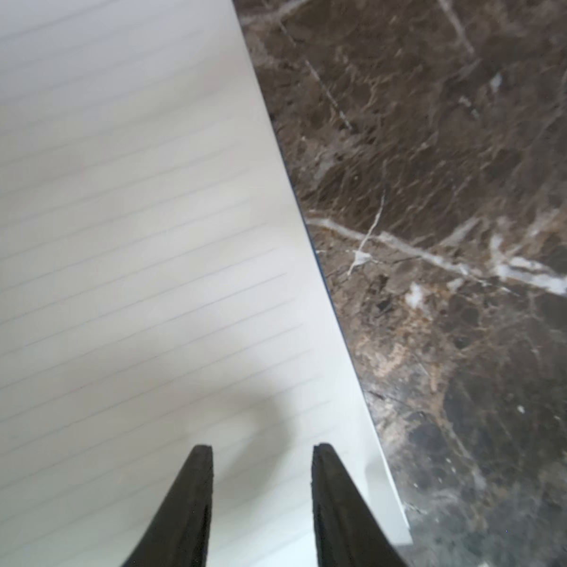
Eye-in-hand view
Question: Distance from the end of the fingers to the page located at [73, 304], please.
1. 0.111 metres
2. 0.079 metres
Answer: 2.

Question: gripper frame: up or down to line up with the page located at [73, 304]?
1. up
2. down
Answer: 1.

